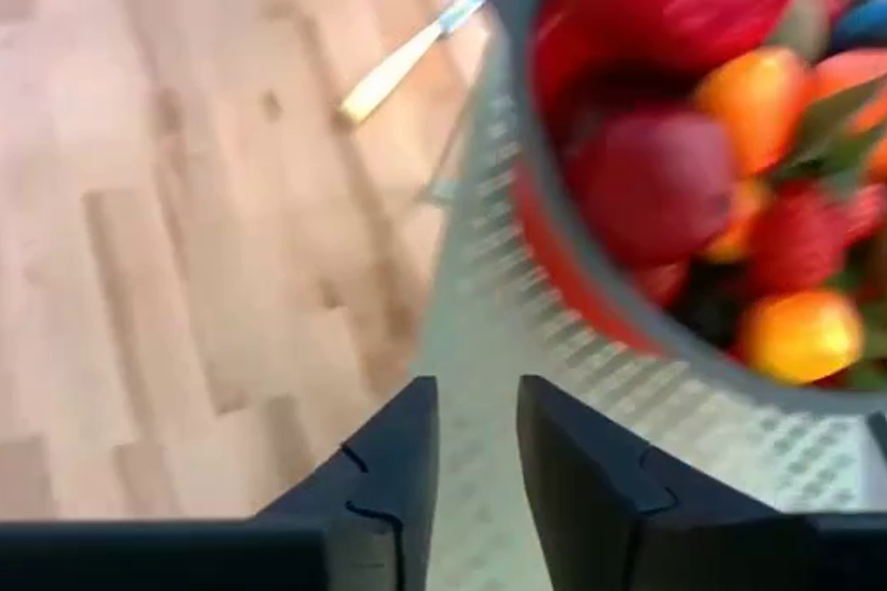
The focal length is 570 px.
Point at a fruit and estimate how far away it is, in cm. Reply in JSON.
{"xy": [750, 92], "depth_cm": 16.0}
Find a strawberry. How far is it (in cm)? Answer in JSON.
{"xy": [797, 245], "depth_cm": 16.5}
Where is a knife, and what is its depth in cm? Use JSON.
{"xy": [380, 80], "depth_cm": 40.9}
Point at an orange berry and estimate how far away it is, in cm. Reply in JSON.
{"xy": [851, 68], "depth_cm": 17.8}
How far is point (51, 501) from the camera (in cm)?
29.4
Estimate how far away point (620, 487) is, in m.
0.07
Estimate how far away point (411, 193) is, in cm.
39.9
